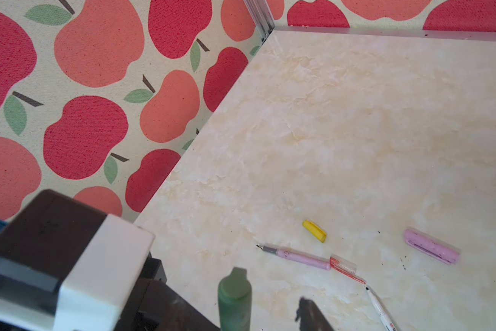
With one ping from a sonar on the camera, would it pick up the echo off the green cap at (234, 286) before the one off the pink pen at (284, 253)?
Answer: Yes
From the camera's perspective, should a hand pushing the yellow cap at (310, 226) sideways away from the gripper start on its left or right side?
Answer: Left
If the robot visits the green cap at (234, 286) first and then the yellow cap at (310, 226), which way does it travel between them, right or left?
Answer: Right
